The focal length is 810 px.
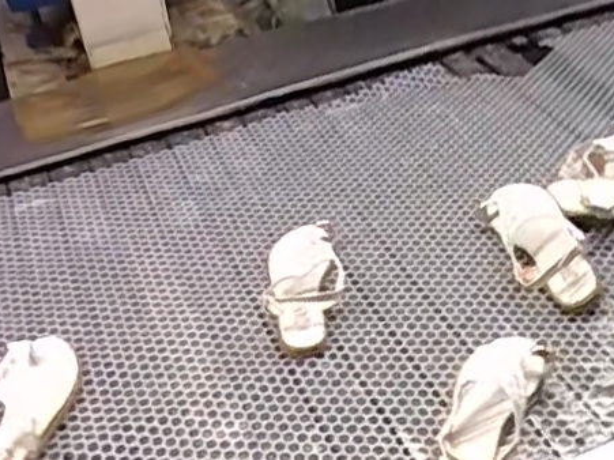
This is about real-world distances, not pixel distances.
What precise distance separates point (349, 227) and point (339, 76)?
1.221 feet

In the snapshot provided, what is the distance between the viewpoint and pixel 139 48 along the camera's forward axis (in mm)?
1463

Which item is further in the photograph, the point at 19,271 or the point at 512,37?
the point at 512,37

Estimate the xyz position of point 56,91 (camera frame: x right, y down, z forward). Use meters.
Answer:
(-0.476, -0.262, 1.551)

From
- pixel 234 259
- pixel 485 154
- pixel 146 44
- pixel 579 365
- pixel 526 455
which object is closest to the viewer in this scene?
pixel 526 455

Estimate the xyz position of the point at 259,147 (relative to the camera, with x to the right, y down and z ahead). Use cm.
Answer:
(-7.6, -13.2, 130.2)

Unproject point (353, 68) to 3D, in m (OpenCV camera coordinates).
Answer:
(0.082, -0.284, 1.431)

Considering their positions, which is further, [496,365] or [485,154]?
[485,154]

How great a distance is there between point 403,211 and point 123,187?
452 mm

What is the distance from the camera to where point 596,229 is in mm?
1052

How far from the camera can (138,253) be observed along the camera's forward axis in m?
1.266

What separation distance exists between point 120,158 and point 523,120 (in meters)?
0.697

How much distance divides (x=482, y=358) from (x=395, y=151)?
481mm

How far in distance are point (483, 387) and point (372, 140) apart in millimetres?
575

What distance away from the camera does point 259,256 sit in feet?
3.755

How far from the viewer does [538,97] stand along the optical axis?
1364 millimetres

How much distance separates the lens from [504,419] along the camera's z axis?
0.830m

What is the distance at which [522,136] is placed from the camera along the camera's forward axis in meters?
1.339

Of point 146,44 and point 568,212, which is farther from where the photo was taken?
point 146,44

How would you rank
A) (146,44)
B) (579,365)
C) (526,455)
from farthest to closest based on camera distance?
(146,44) → (579,365) → (526,455)

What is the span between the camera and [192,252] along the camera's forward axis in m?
1.237

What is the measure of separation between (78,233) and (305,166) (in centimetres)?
37.0

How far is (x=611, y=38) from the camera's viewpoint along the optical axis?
1.468 meters
